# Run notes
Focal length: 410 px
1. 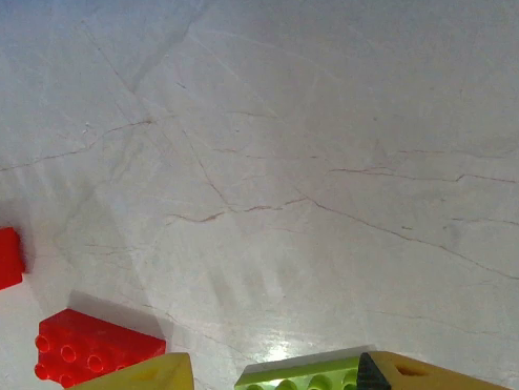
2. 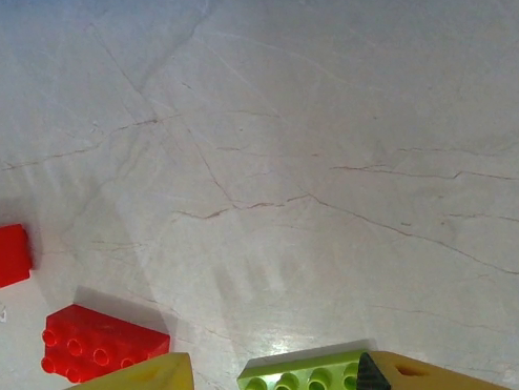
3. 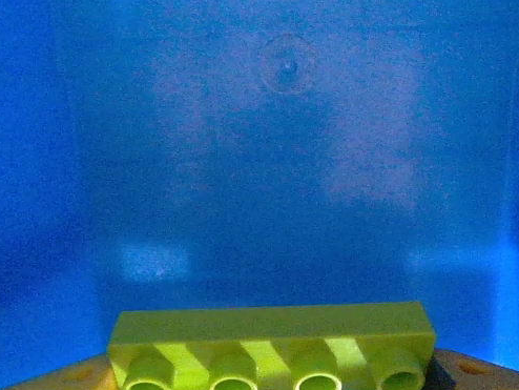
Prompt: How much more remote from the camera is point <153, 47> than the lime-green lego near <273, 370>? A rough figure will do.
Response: 3 centimetres

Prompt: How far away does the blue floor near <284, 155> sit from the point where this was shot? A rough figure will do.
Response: 12 centimetres

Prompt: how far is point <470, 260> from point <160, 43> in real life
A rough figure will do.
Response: 11 centimetres

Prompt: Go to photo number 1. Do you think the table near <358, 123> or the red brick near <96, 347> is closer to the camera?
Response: the table

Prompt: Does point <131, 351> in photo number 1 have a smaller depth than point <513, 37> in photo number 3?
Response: nope

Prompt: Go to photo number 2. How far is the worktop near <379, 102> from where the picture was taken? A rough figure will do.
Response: 17 centimetres

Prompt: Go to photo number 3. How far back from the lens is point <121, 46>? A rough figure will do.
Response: 12 centimetres

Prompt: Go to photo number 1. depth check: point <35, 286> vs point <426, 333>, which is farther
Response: point <35, 286>

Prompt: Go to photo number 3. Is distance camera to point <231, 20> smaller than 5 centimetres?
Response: nope

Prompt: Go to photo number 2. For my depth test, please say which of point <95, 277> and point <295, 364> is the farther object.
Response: point <95, 277>

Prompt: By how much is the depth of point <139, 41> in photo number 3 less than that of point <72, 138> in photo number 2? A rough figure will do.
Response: 10 centimetres

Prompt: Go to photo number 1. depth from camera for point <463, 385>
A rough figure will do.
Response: 7 centimetres

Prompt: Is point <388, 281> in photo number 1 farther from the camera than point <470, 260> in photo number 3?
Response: yep

